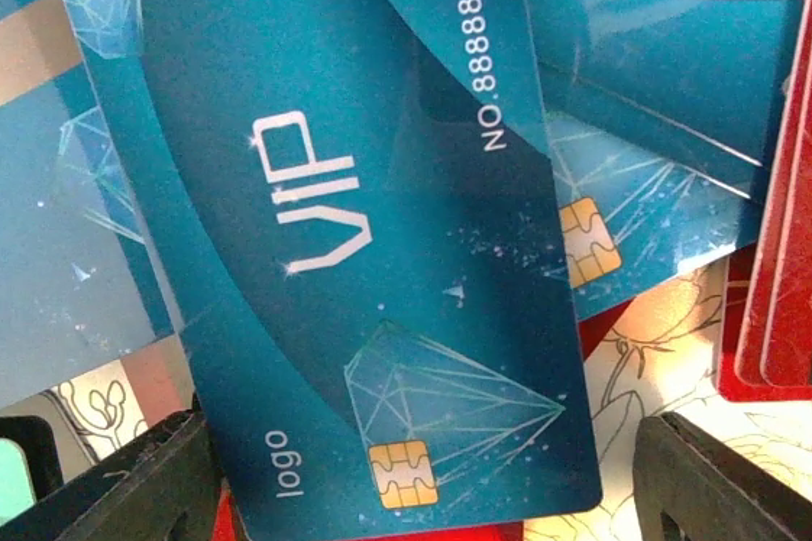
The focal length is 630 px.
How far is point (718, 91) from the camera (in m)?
0.076
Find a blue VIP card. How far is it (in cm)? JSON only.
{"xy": [309, 47], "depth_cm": 7.4}
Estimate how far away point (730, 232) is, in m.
0.082
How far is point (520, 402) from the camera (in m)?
0.085
